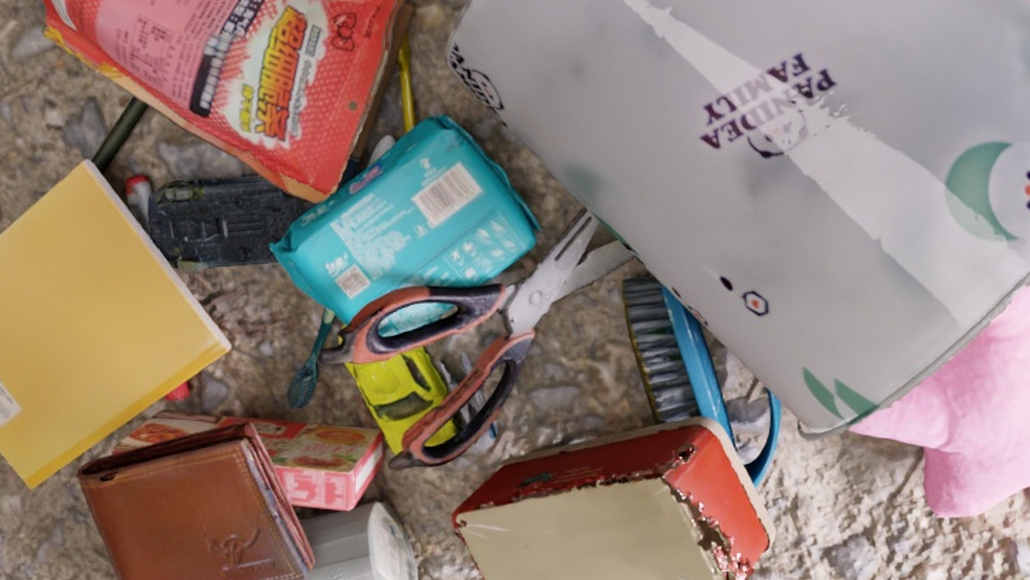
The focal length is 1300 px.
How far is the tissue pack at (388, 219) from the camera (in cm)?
73.7
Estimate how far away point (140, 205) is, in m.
0.814
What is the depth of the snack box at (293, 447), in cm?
80.2
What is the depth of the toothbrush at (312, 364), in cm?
78.6
